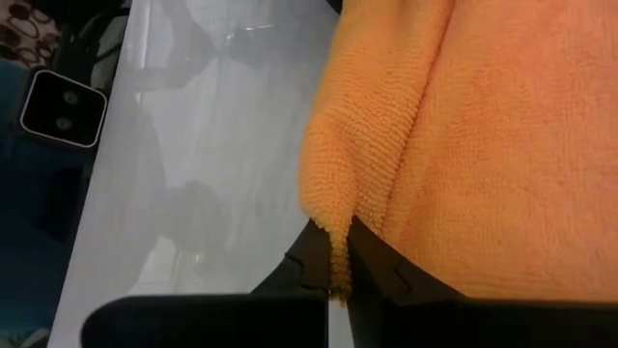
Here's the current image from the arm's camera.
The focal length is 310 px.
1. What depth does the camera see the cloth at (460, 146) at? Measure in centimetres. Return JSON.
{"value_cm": 11.4}
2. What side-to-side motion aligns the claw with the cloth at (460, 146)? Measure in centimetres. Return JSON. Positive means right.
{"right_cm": 4.4}
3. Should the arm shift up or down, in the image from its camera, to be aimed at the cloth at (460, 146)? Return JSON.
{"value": "up"}
